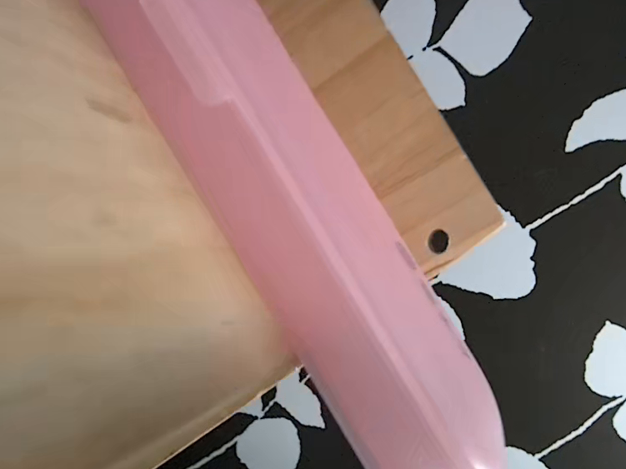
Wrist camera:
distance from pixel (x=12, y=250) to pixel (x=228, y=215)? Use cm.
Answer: 4.6 centimeters
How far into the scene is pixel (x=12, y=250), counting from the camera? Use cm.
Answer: 7.7 centimeters
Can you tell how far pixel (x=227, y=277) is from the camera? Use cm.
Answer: 12.0 centimeters
